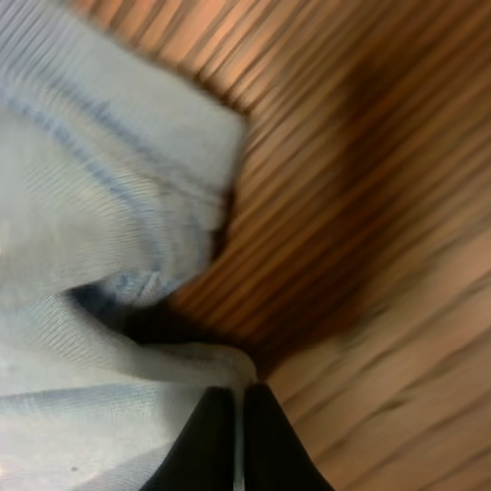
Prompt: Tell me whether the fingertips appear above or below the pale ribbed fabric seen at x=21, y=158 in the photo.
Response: below

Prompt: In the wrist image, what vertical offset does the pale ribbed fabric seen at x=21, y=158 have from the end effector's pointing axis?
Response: up 49 millimetres

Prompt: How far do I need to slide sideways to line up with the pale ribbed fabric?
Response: left 45 millimetres

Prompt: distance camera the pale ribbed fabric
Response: about 91 millimetres

